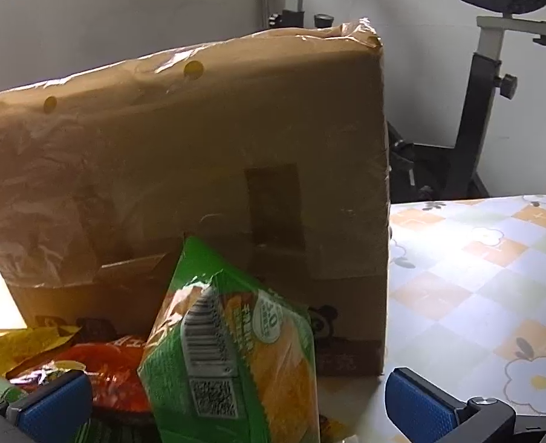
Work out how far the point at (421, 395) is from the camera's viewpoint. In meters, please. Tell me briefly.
The point at (421, 395) is at a depth of 0.109 m.
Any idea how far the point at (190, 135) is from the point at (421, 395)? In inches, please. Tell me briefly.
The estimated distance from the point at (421, 395) to the point at (190, 135) is 6.9 in.
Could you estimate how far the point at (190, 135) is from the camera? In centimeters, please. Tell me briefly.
From where the picture was taken, the point at (190, 135) is about 23.4 cm away.
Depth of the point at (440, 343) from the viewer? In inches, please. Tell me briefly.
The point at (440, 343) lies at roughly 12.6 in from the camera.
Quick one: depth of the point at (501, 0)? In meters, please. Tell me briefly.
Measured from the camera, the point at (501, 0) is 0.724 m away.
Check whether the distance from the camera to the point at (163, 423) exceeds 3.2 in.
Yes
